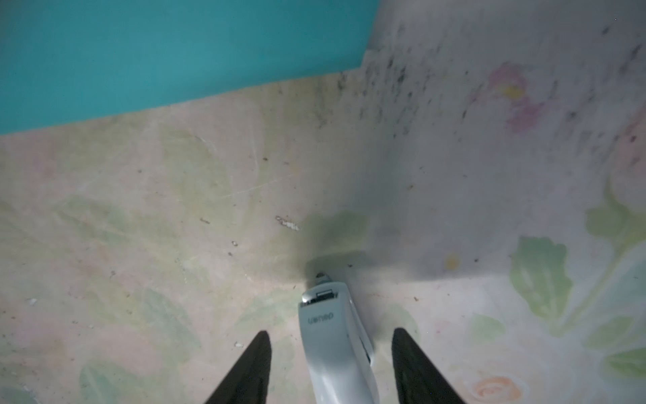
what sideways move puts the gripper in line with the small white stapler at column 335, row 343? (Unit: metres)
right: 0.003
